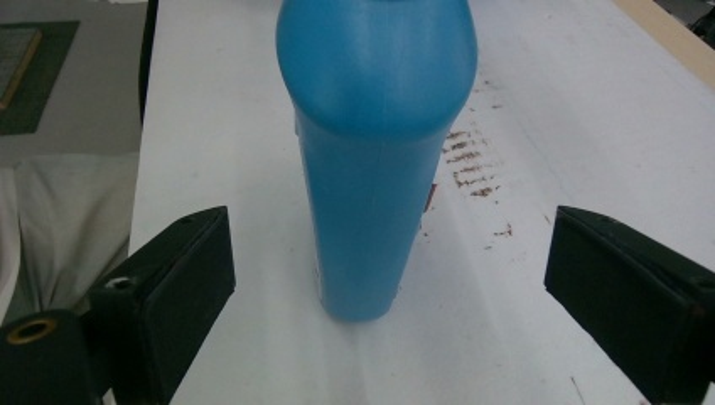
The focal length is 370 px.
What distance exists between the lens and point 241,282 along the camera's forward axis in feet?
0.727

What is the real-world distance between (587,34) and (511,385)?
0.370 metres

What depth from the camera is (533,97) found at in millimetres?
325

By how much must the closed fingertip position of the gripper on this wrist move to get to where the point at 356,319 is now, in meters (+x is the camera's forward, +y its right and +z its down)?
(0.085, -0.009, 0.057)

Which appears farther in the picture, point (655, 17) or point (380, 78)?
point (655, 17)

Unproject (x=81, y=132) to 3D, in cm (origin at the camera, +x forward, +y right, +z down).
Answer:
(111.3, -84.2, -21.3)

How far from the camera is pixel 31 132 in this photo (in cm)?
110.2

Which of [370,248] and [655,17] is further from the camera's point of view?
[655,17]

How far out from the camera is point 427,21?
0.079m

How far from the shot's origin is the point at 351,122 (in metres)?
0.082

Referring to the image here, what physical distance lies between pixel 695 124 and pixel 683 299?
1.175 ft

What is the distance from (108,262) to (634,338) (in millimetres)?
456

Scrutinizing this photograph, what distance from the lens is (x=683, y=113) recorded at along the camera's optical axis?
0.322 m

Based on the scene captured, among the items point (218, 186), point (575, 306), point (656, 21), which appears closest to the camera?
point (575, 306)

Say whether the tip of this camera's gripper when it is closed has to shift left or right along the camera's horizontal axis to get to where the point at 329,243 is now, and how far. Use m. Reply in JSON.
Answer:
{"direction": "left", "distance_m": 0.019}

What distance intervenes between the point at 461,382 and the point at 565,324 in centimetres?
7.4

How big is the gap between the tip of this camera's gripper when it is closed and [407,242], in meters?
0.028

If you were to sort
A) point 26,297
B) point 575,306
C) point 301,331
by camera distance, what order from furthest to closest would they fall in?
point 26,297, point 301,331, point 575,306

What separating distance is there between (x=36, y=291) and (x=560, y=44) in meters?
0.586

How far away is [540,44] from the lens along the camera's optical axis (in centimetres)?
36.9

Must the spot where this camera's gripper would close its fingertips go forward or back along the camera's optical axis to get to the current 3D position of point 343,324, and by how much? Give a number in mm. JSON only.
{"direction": "forward", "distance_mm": 98}

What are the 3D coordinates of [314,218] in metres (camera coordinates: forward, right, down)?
(0.129, -0.015, 0.006)

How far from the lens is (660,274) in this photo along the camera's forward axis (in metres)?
0.067

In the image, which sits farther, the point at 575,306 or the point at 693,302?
the point at 575,306

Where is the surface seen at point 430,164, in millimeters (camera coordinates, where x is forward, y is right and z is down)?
(102, 20, -10)

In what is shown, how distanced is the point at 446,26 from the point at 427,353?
0.174 metres

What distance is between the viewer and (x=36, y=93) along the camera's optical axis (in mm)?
1190
